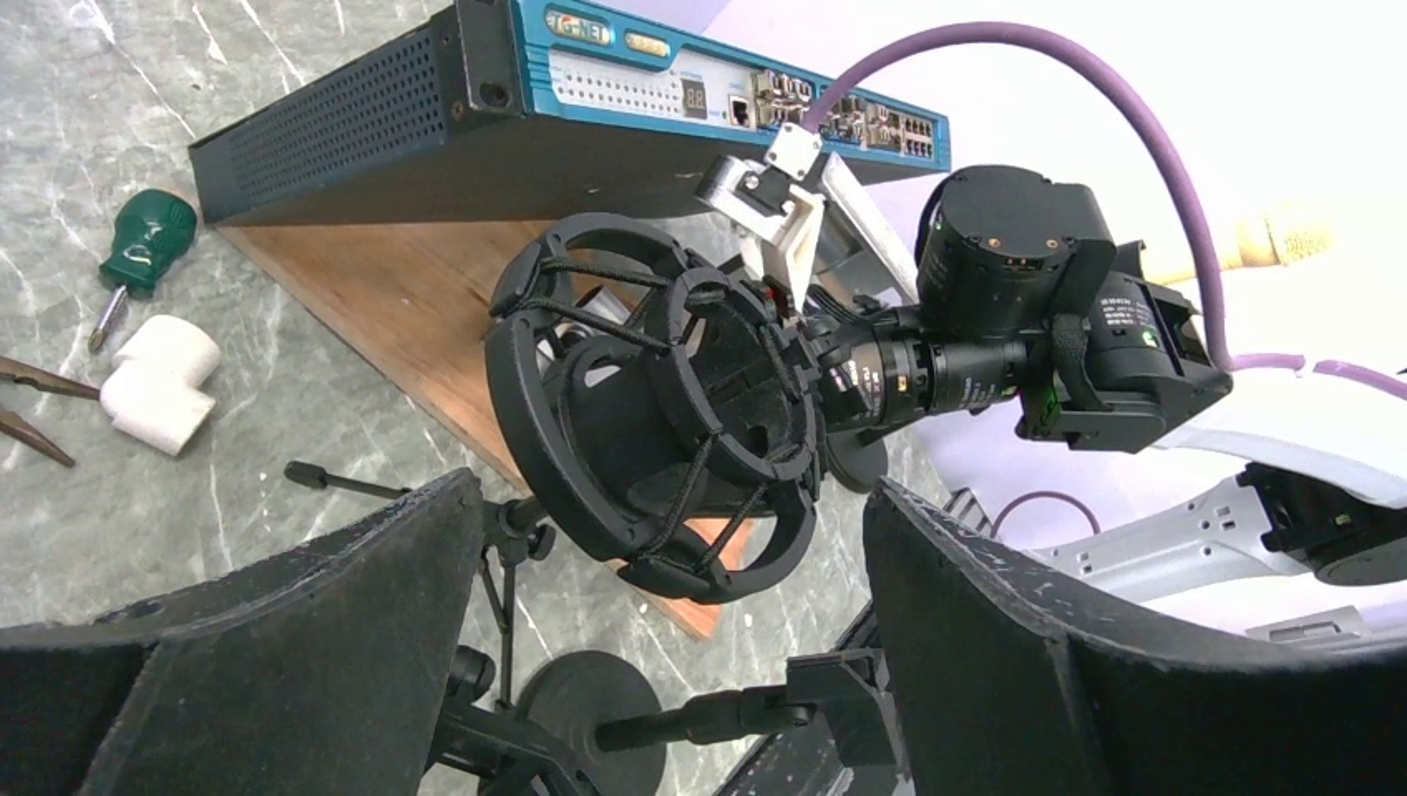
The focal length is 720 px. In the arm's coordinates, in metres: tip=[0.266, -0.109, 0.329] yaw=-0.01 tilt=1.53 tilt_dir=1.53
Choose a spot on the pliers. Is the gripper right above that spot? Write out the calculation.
Pliers: at (70, 385)
Going straight down, the gripper lands at: (284, 727)
Gap right in the image: about -0.146 m
Gap up in the image: about 0.133 m
Image right, in the arm's axes = (cos(yaw), sin(yaw)) = (cos(-0.01), sin(-0.01)) = (1.000, -0.010)
Image up, in the arm's axes = (-sin(yaw), cos(yaw)) = (0.010, 1.000)
Move = gap right * image right + gap up * image up = -0.146 * (1.000, -0.010) + 0.133 * (0.010, 1.000) = (-0.145, 0.134) m
Target = tip + move = (0.266, -0.109) + (-0.145, 0.134) = (0.121, 0.025) m
Length of the move = sqrt((-0.145)^2 + 0.134^2) = 0.197 m
Lined up (within 0.02 m)? 0.197 >= 0.02, so no
